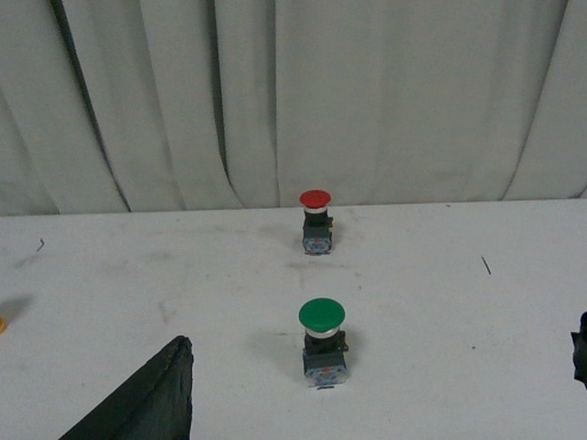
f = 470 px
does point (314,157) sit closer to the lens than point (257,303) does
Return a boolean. false
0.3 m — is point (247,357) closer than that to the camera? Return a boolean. false
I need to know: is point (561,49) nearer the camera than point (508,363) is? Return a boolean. false
